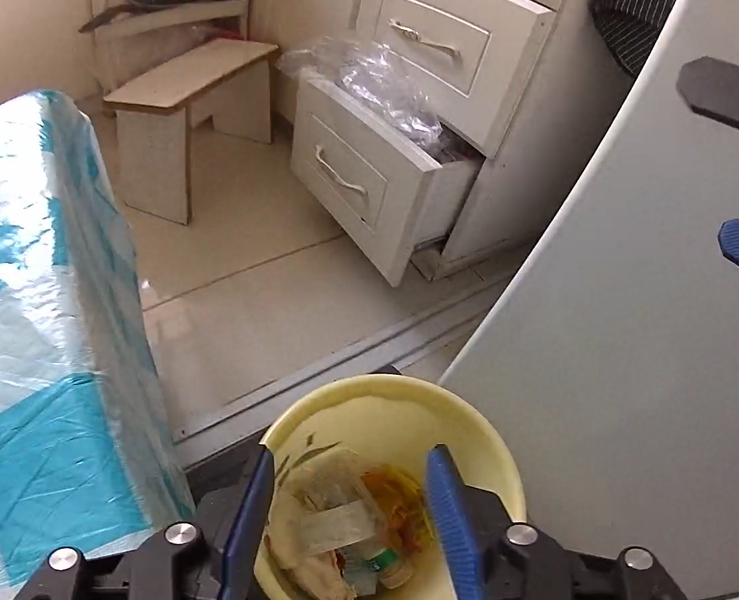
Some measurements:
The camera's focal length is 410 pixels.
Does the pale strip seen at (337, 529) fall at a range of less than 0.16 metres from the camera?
no
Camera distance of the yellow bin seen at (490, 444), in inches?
about 12.3 inches
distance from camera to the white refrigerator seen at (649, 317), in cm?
about 25.3 centimetres
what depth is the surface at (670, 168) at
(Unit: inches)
about 8.0 inches
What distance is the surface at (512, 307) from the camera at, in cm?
about 36.2 centimetres
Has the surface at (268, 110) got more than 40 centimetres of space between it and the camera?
yes
